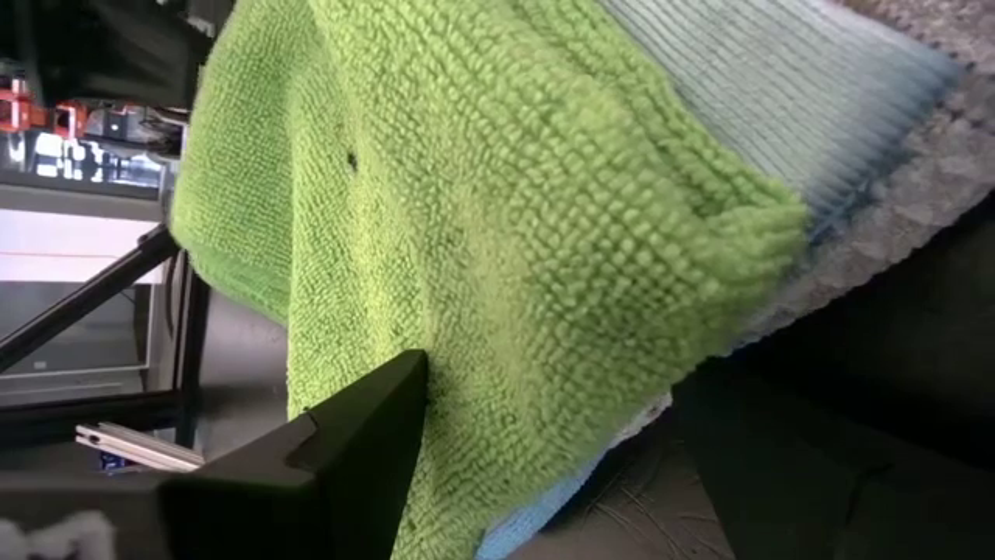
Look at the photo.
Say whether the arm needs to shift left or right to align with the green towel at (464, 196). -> left
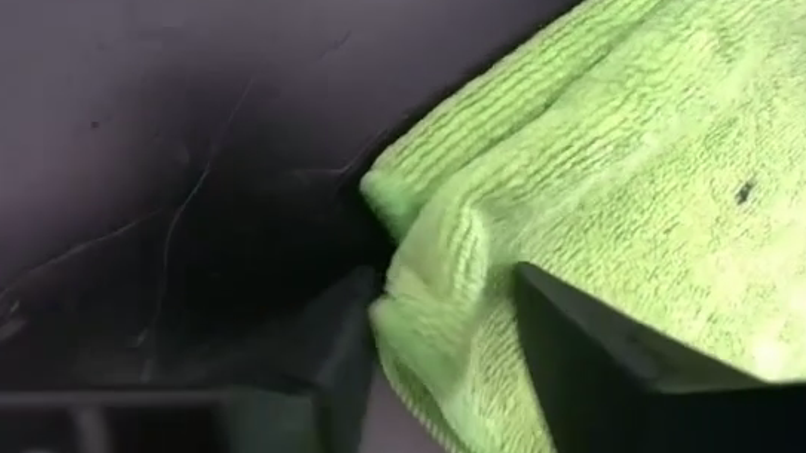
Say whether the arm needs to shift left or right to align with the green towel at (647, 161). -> right
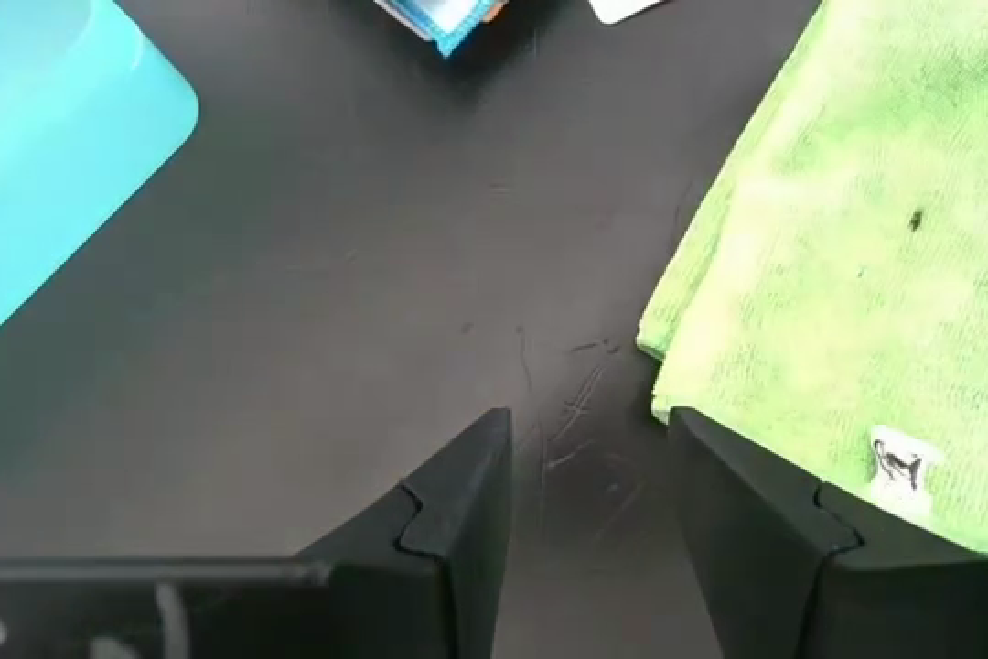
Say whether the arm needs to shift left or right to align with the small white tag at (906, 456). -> right
